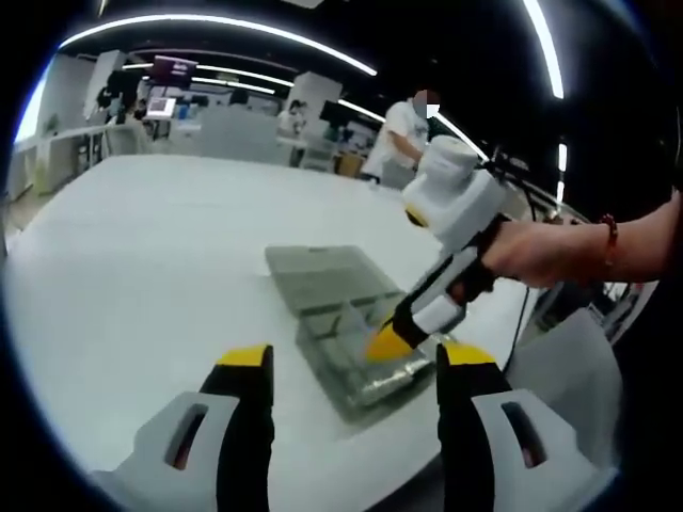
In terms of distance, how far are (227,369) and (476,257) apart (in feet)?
0.524

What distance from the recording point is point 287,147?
2.683m

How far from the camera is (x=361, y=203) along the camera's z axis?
870mm

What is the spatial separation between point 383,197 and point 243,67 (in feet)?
16.320

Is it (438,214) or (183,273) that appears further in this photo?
(183,273)

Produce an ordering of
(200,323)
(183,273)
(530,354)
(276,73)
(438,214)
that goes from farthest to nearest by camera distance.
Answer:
(276,73) → (530,354) → (183,273) → (200,323) → (438,214)

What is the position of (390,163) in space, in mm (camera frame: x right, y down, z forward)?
(272, -603, 1517)

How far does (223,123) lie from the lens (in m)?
0.885

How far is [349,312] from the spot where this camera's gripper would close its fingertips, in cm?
11.8

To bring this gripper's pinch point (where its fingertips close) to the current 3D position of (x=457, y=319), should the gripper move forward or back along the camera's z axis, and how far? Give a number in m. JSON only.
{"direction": "forward", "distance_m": 0.023}

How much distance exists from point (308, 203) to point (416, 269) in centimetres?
37.1

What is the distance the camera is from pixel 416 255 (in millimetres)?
576

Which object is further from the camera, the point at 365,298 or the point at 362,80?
the point at 362,80

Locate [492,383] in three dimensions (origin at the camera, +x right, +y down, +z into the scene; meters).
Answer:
(0.055, 0.052, 0.064)

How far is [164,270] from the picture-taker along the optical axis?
0.770ft

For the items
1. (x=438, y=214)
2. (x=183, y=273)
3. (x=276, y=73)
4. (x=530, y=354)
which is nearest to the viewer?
(x=438, y=214)

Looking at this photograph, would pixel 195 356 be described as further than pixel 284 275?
No

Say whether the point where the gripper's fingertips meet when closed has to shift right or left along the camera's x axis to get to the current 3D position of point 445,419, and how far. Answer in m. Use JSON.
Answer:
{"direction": "right", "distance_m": 0.041}

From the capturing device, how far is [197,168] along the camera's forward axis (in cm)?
66.4

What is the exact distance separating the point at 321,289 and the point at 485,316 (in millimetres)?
364

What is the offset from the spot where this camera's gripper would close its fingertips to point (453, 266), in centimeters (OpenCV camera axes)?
(7.7, -3.8, 3.1)

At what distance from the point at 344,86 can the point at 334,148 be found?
224.9cm

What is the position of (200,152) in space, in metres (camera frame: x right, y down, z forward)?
(-0.742, -0.474, 0.855)

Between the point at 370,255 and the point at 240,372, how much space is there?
1.397ft

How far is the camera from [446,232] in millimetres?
153

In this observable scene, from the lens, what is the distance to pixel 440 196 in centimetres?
15.6

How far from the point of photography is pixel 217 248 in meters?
0.326
